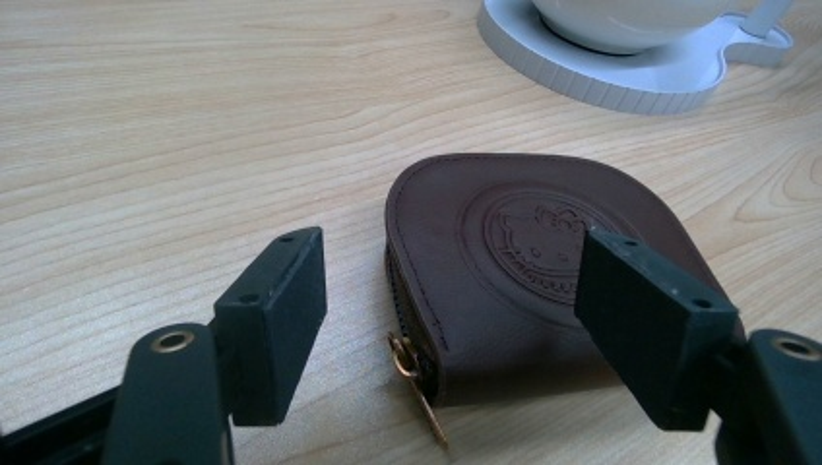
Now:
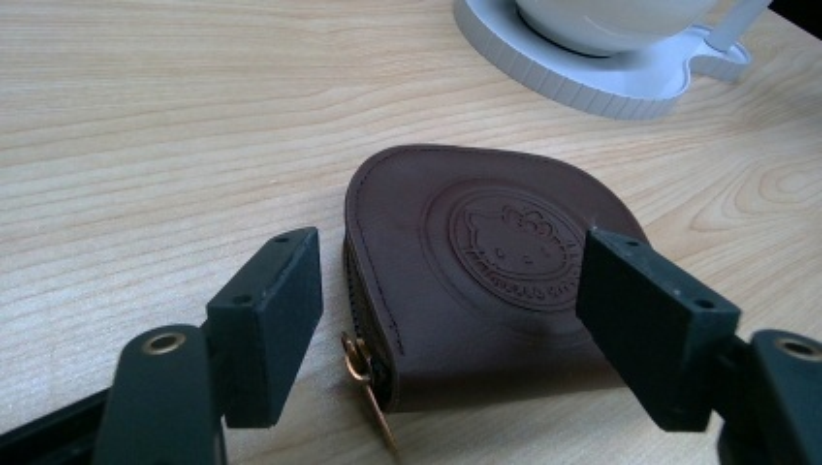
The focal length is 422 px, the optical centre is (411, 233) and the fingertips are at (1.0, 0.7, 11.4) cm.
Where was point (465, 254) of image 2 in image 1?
[502, 255]
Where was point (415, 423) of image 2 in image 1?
[464, 418]
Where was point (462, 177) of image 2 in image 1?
[495, 182]
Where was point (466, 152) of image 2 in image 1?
[497, 158]
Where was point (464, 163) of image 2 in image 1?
[496, 169]
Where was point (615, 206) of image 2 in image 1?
[651, 202]
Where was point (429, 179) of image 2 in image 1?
[463, 185]
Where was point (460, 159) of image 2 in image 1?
[492, 165]
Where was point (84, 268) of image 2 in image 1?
[158, 285]
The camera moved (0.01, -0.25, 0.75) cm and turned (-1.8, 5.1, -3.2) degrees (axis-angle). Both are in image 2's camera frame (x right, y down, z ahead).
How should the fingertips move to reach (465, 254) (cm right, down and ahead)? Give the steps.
Match in image 1: (502, 255)
Lens distortion: small
Without the rotation = (502, 255) rotated by (1.8, -5.1, 3.2) degrees = (462, 245)
Shift in y = 245 - 254 = -9 px, too small to triangulate
Depth ~ 12.4 cm
Right of the camera = (x - centre x) * depth / focal length = (465 - 411) * 12.4 / 422 = 1.6 cm
Down from the camera = (y - centre y) * depth / focal length = (254 - 233) * 12.4 / 422 = 0.6 cm
Offset = (right, down, depth) - fingertips = (1.6, 0.6, 12.4) - (1.0, 0.7, 11.4) = (0.6, -0.1, 1.0) cm
If I closed now, would that point be between the fingertips? maybe
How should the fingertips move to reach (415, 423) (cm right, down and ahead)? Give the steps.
Match in image 1: (464, 418)
Lens distortion: small
Without the rotation = (464, 418) rotated by (1.8, -5.1, 3.2) degrees = (416, 403)
Shift in y = 403 - 423 = -20 px
Pixels from centre = 403 - 233 = 170 px
Depth = (focal length * move down - pixels from centre * move ahead) / shift = (422 * (-0.25) - 170 * 0.75) / (-20) = (-105.5 - 127.5) / (-20) = -233 / (-20) = 11.7 cm
Right of the camera = (x - centre x) * depth / focal length = (415 - 411) * 11.7 / 422 = 0.1 cm
Down from the camera = (y - centre y) * depth / focal length = (423 - 233) * 11.7 / 422 = 5.3 cm
Offset = (right, down, depth) - fingertips = (0.1, 5.3, 11.7) - (1.0, 0.7, 11.4) = (-0.9, 4.6, 0.3) cm
If I closed now, would that point be between the fingertips? no
